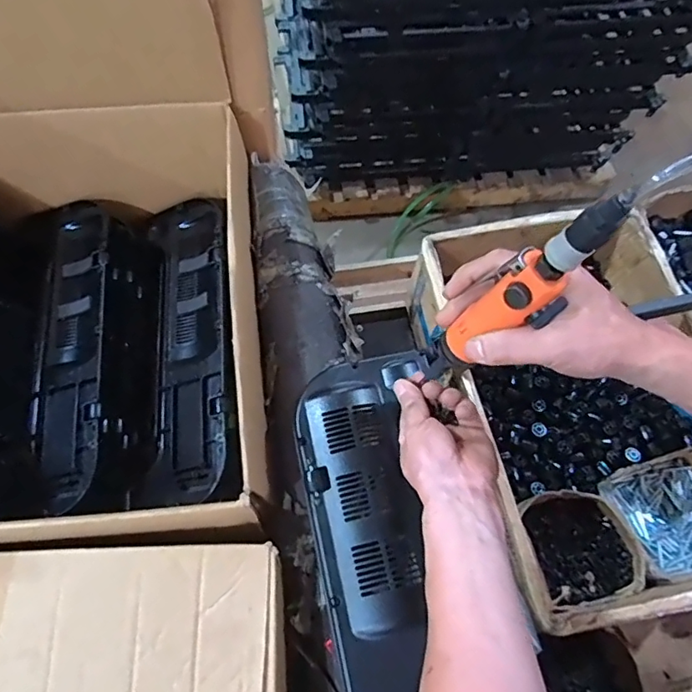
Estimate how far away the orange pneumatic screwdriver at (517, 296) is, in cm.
39.8
